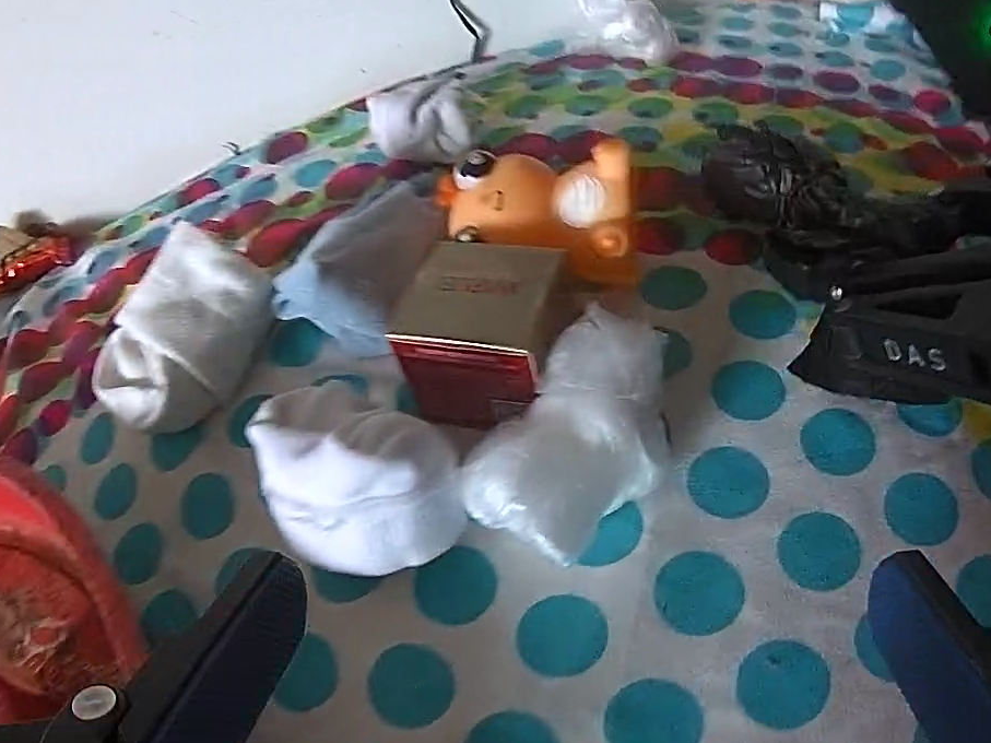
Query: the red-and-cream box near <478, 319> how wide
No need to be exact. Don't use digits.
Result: Five centimetres.
